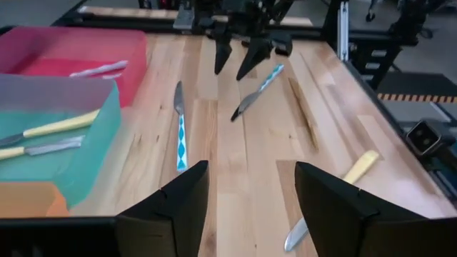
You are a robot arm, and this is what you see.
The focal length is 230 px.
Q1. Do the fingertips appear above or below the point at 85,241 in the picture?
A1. Above.

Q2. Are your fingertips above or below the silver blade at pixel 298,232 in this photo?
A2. Above.

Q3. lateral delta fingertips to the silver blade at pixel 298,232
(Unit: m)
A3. Right by 0.067 metres.

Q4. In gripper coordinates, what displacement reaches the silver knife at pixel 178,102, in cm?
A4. Left by 10.7 centimetres / down by 4.1 centimetres / forward by 32.0 centimetres.

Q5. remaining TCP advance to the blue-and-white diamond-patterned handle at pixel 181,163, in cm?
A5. 18.4 centimetres.

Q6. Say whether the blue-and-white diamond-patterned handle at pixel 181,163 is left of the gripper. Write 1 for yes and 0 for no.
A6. 1

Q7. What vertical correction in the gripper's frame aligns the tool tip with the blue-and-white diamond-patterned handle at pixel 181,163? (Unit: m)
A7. Down by 0.095 metres.

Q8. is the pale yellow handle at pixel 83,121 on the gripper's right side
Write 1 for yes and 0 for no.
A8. 0

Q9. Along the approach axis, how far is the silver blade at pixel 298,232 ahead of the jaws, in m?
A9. 0.111 metres.

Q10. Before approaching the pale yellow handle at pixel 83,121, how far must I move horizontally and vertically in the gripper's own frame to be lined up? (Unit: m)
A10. Left by 0.238 metres / down by 0.051 metres.

